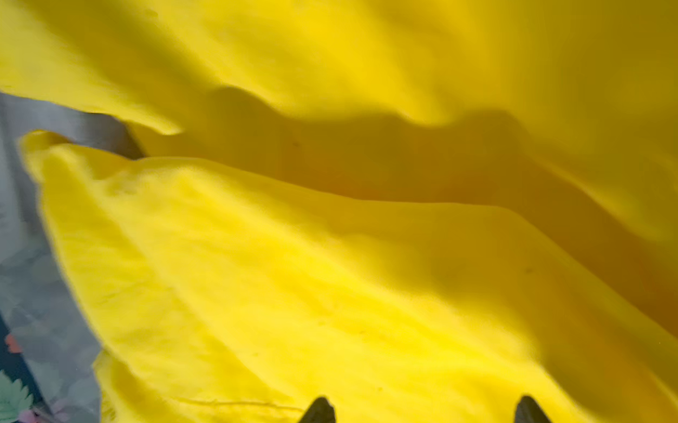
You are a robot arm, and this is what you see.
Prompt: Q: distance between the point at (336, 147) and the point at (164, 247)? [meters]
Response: 0.095 metres

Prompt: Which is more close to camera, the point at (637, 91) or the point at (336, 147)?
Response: the point at (637, 91)

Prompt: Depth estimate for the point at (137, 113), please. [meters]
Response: 0.196 metres

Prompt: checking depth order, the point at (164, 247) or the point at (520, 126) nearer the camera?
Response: the point at (520, 126)

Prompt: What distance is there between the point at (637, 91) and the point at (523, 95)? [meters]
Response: 0.032 metres

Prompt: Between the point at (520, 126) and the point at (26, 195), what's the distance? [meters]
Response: 0.457 metres

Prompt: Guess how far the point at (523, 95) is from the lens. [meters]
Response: 0.106 metres

